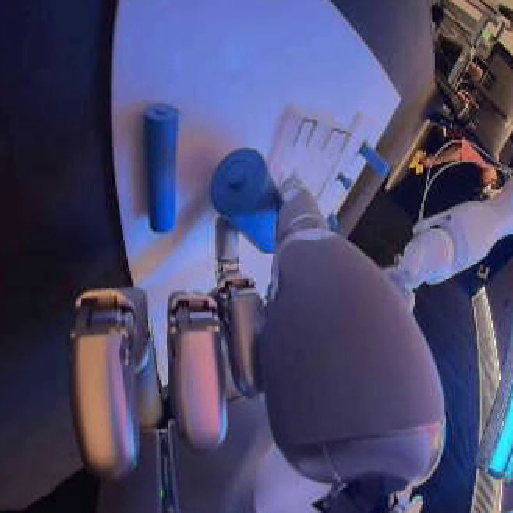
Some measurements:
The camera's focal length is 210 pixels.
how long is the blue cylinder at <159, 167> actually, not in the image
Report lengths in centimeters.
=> approximately 4.8 cm
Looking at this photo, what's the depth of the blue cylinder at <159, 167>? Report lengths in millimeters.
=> approximately 75 mm
